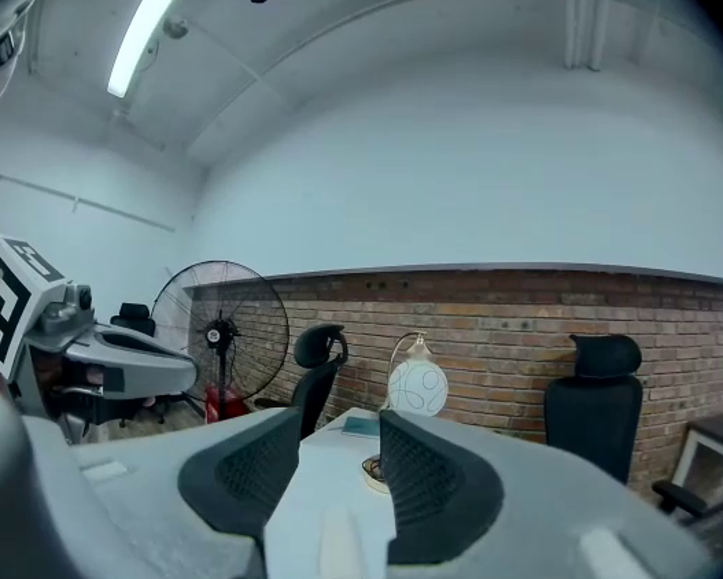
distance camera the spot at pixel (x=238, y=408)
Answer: 124.0 centimetres
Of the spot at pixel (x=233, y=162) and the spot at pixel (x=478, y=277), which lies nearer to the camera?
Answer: the spot at pixel (x=478, y=277)
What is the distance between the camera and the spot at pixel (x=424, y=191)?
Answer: 91.1 centimetres
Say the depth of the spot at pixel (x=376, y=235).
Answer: 97.8 centimetres
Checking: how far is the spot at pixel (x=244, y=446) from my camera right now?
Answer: 5.3 centimetres
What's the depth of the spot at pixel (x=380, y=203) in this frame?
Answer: 99.9 centimetres
